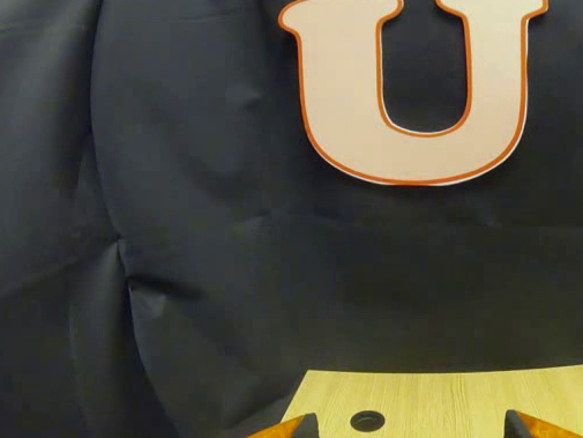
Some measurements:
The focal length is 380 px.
Relative to the camera, pixel 449,81 sits at a depth of 38 cm.
The Euclidean distance from pixel 316,76 to pixel 406,401 measures 57 cm.
Comparing pixel 458,126 and pixel 406,401, the more distant object is pixel 406,401.
The distance from the camera to pixel 316,76 comes out to 44 cm.
Between pixel 458,126 and pixel 323,113, the distance is 17 cm.
The direct distance between pixel 516,250 and pixel 449,81 works out to 27 cm.
In this image, the depth of pixel 293,146 is roughly 49 cm.
Pixel 323,113 appears at a camera distance of 45 cm.
